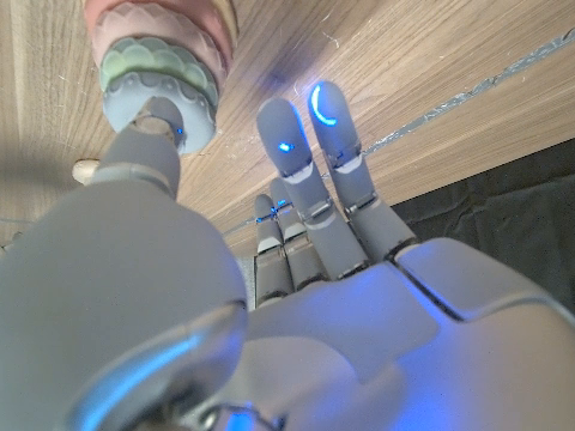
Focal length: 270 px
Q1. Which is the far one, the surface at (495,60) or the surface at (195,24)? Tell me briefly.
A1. I think the surface at (495,60).

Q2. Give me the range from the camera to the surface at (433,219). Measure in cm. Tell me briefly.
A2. It's 53.9 cm away.

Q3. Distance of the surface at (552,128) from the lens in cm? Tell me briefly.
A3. 35.7 cm.

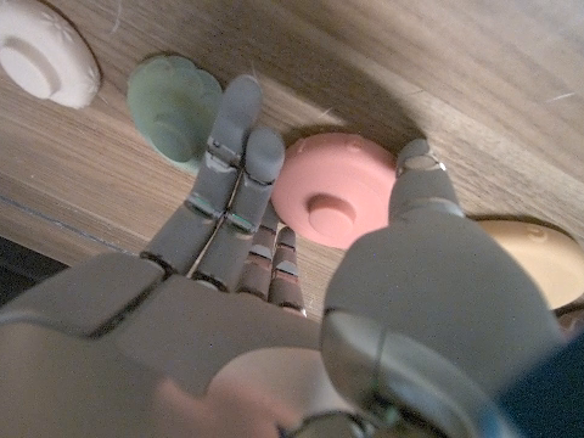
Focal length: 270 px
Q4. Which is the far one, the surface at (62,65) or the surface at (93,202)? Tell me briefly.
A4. I think the surface at (93,202).

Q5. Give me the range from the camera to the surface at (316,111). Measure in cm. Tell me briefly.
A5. It's 13.9 cm away.

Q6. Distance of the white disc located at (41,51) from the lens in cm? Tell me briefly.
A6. 13.0 cm.

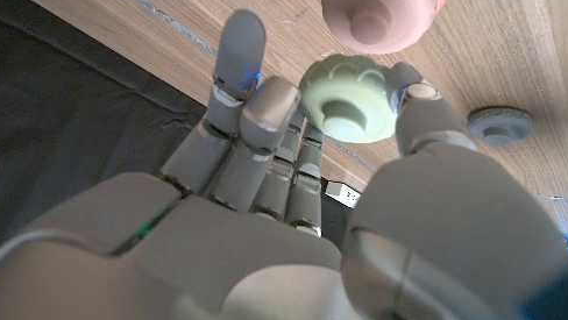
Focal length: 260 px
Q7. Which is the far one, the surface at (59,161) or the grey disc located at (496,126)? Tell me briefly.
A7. I think the surface at (59,161).

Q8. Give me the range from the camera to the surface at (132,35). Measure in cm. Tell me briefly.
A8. It's 44.8 cm away.

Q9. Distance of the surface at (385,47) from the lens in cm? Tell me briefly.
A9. 18.7 cm.

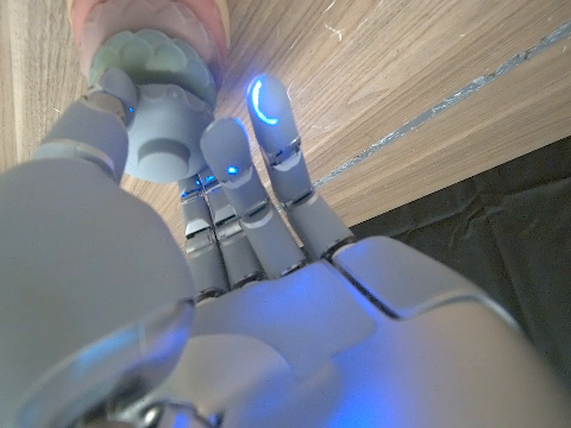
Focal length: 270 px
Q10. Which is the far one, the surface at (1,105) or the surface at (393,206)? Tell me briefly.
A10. I think the surface at (393,206).

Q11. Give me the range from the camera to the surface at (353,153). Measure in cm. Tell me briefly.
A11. It's 36.4 cm away.

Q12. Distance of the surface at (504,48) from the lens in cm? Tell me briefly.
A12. 26.0 cm.

